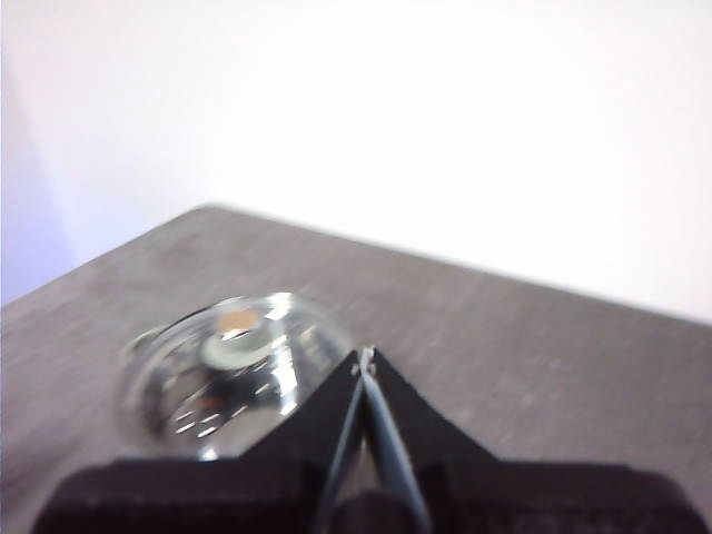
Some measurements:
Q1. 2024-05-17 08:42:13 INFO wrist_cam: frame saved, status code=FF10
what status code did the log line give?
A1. FF10

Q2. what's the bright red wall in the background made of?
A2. the wall isn't red, it's white, and i can't tell what it's made of.

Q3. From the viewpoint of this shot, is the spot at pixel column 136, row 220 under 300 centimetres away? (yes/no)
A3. Yes.

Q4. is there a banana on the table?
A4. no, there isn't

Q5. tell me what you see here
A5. a dark gripper reaches over a grey-brown surface with a shiny, round, lid-like object on it, and there's a pale wall behind.

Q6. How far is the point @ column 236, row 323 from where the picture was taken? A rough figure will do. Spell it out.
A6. Forty-eight centimetres.

